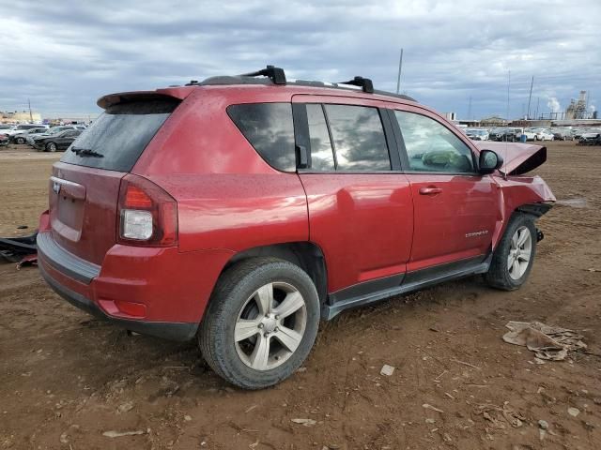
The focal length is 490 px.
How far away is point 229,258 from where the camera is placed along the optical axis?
8.96 feet

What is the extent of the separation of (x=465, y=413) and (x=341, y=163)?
5.65 feet

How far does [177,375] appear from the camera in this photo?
3195mm

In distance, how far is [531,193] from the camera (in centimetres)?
479

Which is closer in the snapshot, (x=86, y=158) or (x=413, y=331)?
(x=86, y=158)

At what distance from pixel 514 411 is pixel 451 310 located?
1.59m

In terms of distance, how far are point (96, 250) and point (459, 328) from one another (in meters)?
2.84

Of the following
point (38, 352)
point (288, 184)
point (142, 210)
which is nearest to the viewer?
point (142, 210)

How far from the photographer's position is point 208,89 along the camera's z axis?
114 inches

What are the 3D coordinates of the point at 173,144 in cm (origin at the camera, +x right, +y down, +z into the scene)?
(-70, -44, 268)

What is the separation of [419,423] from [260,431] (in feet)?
2.89

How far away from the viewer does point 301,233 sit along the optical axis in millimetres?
2998

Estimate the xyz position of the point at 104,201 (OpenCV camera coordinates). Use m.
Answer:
(-1.07, -0.13, 2.67)

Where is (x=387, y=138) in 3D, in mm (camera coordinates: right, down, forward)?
(648, -648, 3635)

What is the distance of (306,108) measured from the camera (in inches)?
127

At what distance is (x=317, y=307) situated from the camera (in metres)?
3.16

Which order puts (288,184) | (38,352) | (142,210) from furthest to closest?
1. (38,352)
2. (288,184)
3. (142,210)

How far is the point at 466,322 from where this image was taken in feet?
13.5

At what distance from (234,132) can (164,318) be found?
1129 millimetres

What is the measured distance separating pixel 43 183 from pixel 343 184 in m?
12.9

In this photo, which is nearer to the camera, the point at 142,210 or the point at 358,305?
the point at 142,210

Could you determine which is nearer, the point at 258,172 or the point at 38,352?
the point at 258,172

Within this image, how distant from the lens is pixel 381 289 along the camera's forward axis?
3.64 meters
